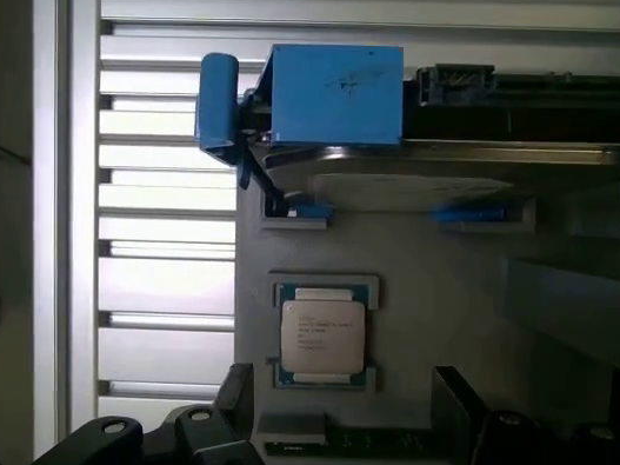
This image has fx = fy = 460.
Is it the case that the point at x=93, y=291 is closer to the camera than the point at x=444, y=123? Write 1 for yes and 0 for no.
0

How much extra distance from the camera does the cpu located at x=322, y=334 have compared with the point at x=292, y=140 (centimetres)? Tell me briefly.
14.2 cm more distance.

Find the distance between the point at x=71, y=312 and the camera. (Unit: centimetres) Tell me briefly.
Estimated at 25.5 cm.

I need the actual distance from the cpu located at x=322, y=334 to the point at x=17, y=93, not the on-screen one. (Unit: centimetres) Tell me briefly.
Around 114.6 cm, point to point.

